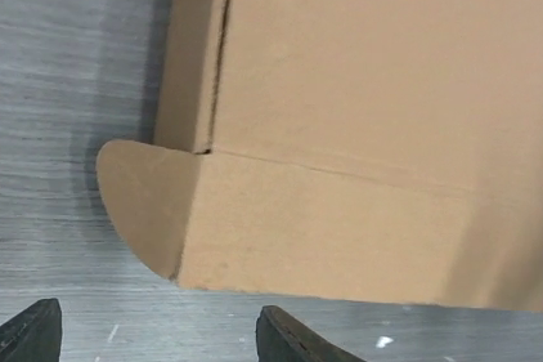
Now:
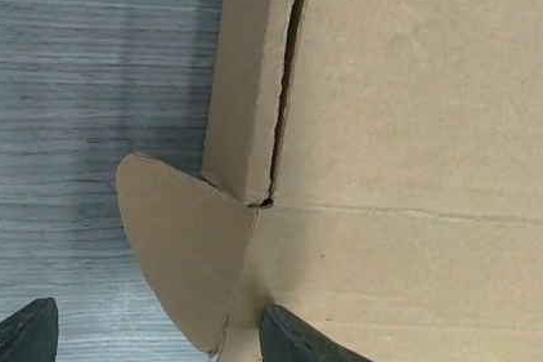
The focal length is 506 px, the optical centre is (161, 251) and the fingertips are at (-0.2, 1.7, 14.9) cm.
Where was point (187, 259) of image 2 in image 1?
[151, 204]
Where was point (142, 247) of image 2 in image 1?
[112, 206]
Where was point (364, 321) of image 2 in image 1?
[274, 251]
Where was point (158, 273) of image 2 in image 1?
[128, 224]
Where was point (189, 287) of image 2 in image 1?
[153, 224]
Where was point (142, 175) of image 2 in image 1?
[117, 153]
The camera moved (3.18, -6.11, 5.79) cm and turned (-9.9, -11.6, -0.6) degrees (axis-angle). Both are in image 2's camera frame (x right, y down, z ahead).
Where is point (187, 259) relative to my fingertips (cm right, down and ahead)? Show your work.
Match in image 1: (151, 204)
Lens distortion: small
Without the rotation = (151, 204) rotated by (9.9, 11.6, 0.6) degrees = (257, 112)
Shift in y = 112 − 259 = -147 px
Pixels from centre = 112 − 251 = -139 px
Depth = (focal length × move down − pixels from centre × move ahead) ÷ shift = (506 × (-6.11) − (-139) × 5.79) ÷ (-147) = (-3091.66 − (-804.81)) ÷ (-147) = -2286.85 ÷ (-147) = 15.6 cm
Right of the camera = (x − centre x) × depth ÷ focal length = (187 − 161) × 15.6 ÷ 506 = 0.8 cm
Down from the camera = (y − centre y) × depth ÷ focal length = (259 − 251) × 15.6 ÷ 506 = 0.2 cm
From the fingertips = (right, down, depth) − fingertips = (0.8, 0.2, 15.6) − (-0.2, 1.7, 14.9) = (1.0, -1.5, 0.7) cm
Would closing now pinch that exact spot? maybe
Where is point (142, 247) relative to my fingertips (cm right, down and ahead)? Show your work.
Match in image 1: (112, 206)
Lens distortion: small
Without the rotation = (112, 206) rotated by (9.9, 11.6, 0.6) degrees = (216, 115)
Shift in y = 115 − 247 = -132 px
Pixels from centre = 115 − 251 = -136 px
Depth = (focal length × move down − pixels from centre × move ahead) ÷ shift = (506 × (-6.11) − (-136) × 5.79) ÷ (-132) = (-3091.66 − (-787.44)) ÷ (-132) = -2304.22 ÷ (-132) = 17.5 cm
Right of the camera = (x − centre x) × depth ÷ focal length = (142 − 161) × 17.5 ÷ 506 = -0.7 cm
Down from the camera = (y − centre y) × depth ÷ focal length = (247 − 251) × 17.5 ÷ 506 = -0.1 cm
From the fingertips = (right, down, depth) − fingertips = (-0.7, -0.1, 17.5) − (-0.2, 1.7, 14.9) = (-0.5, -1.8, 2.6) cm
Would closing now pinch that exact spot? no
